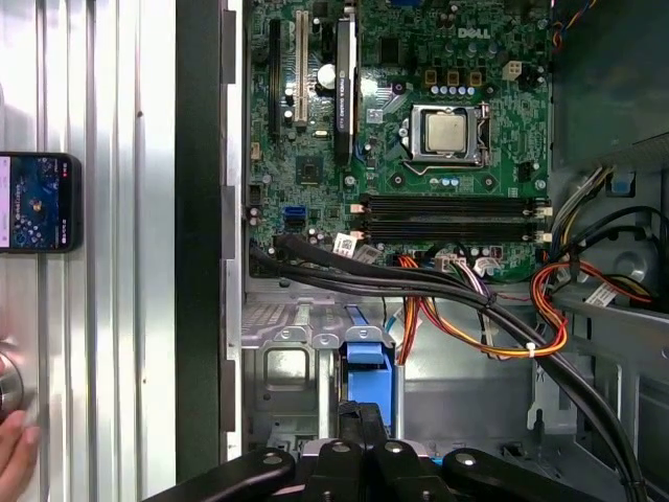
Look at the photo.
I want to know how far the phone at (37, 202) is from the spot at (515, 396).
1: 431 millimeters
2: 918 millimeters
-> 1
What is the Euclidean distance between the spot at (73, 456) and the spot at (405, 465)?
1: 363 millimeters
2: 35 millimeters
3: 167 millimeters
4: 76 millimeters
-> 1
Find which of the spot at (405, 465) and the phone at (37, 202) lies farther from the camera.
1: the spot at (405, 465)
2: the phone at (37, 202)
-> 2
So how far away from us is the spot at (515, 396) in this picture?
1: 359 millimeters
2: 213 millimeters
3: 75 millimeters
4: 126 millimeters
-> 1
